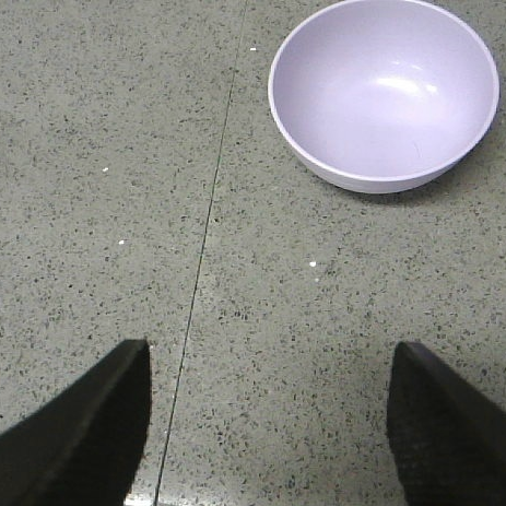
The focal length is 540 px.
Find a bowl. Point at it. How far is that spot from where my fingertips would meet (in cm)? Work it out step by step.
Where the fingertips would meet: at (275, 380), depth: about 12.0 cm
Bowl: at (385, 86), depth: about 37.6 cm
Ahead = object depth - fingertip depth = 37.6 - 12.0 = 25.6 cm
Right of the fingertips: about 7.5 cm
Down from the fingertips: about -13.9 cm
Straight-line distance = sqrt(ahead^2 + right^2 + down^2) = sqrt(25.6^2 + 7.5^2 + (-13.9)^2) = 30.1 cm
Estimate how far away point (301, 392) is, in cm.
31.9
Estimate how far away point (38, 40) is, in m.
0.44
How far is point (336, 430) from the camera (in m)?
0.31
